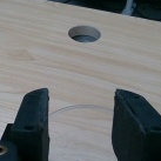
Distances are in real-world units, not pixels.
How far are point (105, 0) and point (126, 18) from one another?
1622 mm

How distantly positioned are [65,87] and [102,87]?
4.6 centimetres

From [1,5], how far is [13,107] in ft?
0.83

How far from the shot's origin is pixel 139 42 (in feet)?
1.30

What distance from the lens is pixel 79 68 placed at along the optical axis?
1.110 ft

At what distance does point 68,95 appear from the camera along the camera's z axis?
0.30m

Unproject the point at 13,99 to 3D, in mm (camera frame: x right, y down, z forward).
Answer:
(-77, 22, 288)

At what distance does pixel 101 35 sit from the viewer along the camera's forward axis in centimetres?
40.4

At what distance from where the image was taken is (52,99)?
0.960ft

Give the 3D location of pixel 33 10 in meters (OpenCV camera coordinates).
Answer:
(-0.083, -0.123, 0.454)

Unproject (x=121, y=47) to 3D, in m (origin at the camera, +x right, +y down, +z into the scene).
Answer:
(0.058, -0.047, 0.381)

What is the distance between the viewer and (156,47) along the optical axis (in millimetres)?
389

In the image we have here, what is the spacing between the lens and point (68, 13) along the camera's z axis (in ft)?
1.48

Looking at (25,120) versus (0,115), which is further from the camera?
(0,115)

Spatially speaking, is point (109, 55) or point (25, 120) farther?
point (109, 55)

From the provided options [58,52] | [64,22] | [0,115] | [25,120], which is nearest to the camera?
[25,120]

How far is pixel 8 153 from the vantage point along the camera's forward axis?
0.07 metres

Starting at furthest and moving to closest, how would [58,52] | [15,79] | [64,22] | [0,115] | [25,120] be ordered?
[64,22], [58,52], [15,79], [0,115], [25,120]

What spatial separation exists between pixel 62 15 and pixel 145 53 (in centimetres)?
15.7

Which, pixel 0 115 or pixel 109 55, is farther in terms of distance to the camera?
pixel 109 55

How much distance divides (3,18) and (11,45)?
0.08 meters

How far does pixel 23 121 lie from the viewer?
0.08m

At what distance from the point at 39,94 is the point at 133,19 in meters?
0.38
